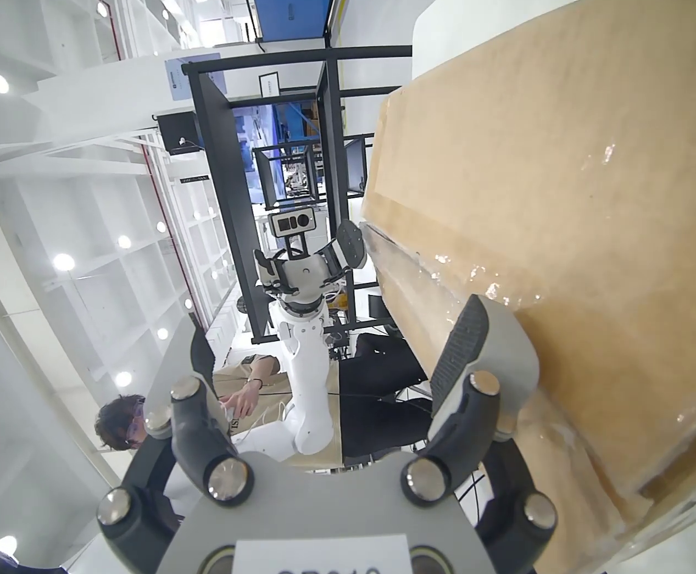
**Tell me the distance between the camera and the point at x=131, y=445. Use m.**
0.781 m

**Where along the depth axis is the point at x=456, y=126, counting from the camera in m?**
0.142 m

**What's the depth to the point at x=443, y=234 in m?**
0.159 m

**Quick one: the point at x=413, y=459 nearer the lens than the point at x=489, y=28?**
yes

